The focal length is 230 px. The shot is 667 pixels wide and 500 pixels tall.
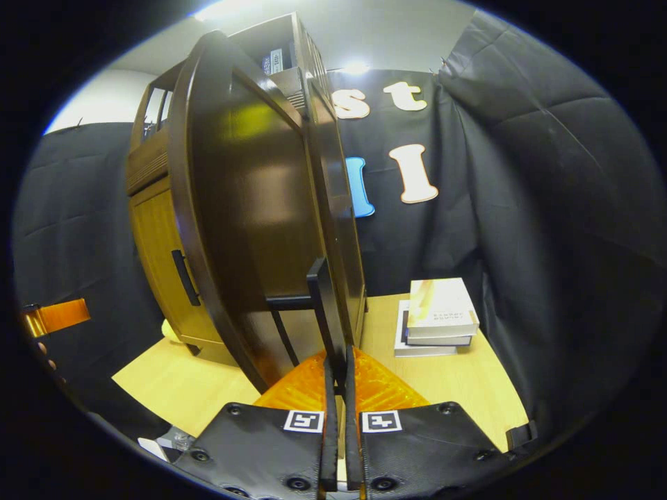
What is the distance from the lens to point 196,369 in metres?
0.490

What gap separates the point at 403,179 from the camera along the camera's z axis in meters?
0.871

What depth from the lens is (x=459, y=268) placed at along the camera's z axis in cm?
85.7

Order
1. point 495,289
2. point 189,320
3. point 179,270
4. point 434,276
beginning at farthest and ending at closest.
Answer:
1. point 434,276
2. point 495,289
3. point 189,320
4. point 179,270

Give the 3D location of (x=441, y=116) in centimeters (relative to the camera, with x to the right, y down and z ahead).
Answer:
(49.7, -71.9, 77.0)

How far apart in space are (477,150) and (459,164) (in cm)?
13.0

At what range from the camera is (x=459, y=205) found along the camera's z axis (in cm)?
81.7

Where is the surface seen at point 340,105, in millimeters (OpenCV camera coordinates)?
(28, -794, 864)

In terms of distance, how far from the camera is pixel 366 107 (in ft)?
2.780

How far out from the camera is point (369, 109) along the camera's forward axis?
0.848 m

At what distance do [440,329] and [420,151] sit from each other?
0.817m

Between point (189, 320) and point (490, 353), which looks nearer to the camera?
point (490, 353)

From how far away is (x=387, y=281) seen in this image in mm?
964

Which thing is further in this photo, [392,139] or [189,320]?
[392,139]

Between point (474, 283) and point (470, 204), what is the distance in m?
0.394

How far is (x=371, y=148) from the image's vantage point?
0.880 m

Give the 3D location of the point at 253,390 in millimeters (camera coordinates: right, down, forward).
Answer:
(-203, 394, 422)

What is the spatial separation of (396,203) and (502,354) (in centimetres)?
88.4

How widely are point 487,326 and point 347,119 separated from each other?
1245mm

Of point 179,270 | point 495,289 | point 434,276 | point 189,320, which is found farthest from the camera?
point 434,276

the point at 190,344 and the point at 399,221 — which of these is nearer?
the point at 190,344

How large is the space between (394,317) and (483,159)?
74.7cm

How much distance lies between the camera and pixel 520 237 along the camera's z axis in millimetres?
558
